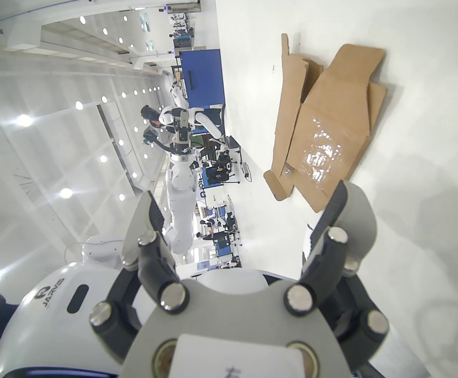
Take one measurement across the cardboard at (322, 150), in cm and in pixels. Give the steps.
Real size ≈ 16.3 cm
Opposite edges: (315, 210), (335, 57)
Size in the image = √((335 − 315)² + (210 − 57)²) = 154 px
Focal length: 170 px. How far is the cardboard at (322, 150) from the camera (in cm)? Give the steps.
Distance = focal length × real size ÷ size in the image = 170 × 16.3 ÷ 154 = 18.0 cm
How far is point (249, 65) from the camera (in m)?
0.370
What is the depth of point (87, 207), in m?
4.282
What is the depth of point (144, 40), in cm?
525.1
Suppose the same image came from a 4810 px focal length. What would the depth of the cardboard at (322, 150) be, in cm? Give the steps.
Distance = focal length × real size ÷ size in the image = 4810 × 16.3 ÷ 154 = 509.1 cm
